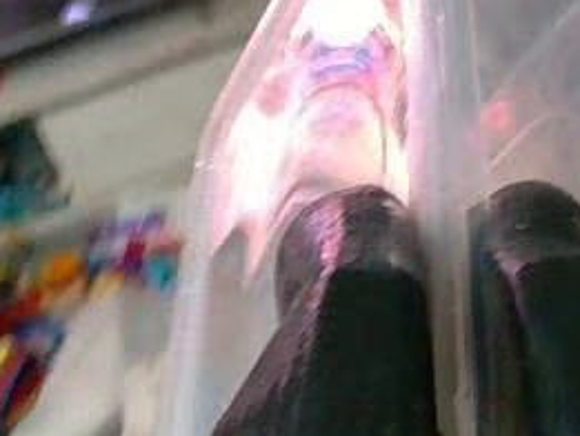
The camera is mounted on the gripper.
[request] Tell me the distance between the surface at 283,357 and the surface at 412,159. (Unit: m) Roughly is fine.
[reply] That's roughly 0.04m.
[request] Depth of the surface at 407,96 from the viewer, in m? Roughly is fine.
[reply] 0.11m or so.
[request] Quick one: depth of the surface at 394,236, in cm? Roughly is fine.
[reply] It's about 8cm away.
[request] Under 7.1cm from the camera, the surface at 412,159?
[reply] No.
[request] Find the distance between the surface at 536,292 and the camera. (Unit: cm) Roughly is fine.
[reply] Depth: 7cm.
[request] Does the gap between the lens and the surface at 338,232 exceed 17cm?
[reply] No.
